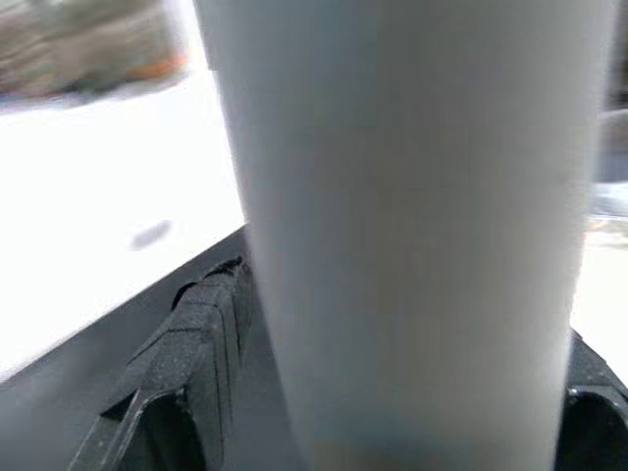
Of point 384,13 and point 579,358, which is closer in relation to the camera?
point 384,13

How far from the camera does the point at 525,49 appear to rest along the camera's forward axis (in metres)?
0.040

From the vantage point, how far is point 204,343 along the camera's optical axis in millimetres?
67

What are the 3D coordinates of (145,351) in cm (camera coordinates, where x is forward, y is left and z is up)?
(6.7, 2.9, -2.1)

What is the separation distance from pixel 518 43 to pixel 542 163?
15 mm

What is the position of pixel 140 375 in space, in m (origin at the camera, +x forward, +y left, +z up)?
(0.064, 0.028, -0.023)

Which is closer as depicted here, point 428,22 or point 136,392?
point 428,22

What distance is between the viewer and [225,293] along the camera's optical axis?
0.079 metres

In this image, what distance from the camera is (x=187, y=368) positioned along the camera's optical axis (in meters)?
0.062

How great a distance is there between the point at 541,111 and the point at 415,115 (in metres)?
0.016

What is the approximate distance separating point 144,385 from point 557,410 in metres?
0.063

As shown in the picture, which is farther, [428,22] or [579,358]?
[579,358]

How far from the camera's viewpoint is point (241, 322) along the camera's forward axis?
8.4cm

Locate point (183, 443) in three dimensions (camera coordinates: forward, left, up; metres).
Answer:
(0.061, 0.020, -0.033)

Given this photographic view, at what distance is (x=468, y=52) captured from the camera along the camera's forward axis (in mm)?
38

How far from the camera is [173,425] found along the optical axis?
6.0 cm

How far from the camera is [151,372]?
0.062 m

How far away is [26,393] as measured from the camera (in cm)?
25.6

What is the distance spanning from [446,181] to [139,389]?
5.4cm

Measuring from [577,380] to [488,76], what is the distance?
50mm
